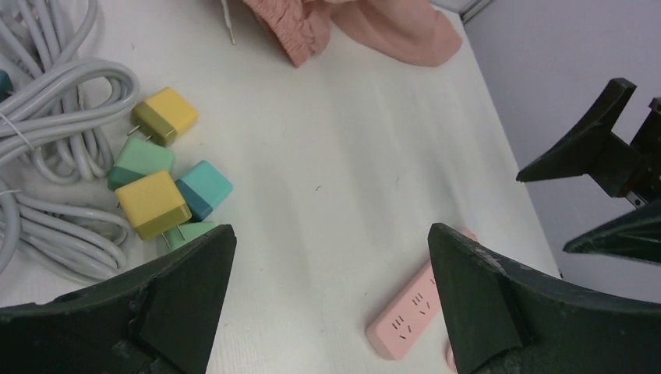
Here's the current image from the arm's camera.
> What's the lateral misalignment of the pink power strip at pixel column 395, row 330 relative to the jaws? (Unit: mm) Leave out the unit. Count right as positive.
+67
> What's the lateral misalignment of the yellow plug at pixel column 164, row 116 relative to the jaws? (Unit: mm) Leave out the unit. Use signs: + is right.
-153
> From the fingertips, how far forward (along the gripper axis) is the yellow plug at pixel column 164, row 116? (Unit: mm) Leave out the unit.
165
> How far to go forward till I'm level with the pink power strip at pixel column 395, row 330? (Unit: mm) Leave out the unit.
31
